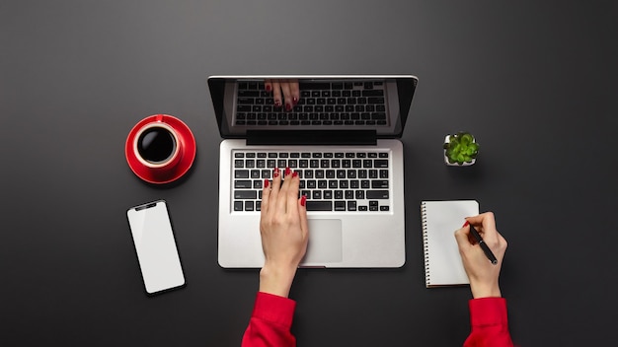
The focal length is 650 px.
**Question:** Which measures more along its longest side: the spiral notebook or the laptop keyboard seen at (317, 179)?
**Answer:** laptop keyboard

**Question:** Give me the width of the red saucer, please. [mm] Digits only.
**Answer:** 123

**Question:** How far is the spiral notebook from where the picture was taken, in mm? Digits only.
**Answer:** 1118

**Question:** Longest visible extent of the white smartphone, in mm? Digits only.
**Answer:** 152

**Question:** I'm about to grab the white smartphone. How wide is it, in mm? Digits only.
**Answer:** 70

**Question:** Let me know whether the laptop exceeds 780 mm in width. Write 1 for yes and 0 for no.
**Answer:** 0

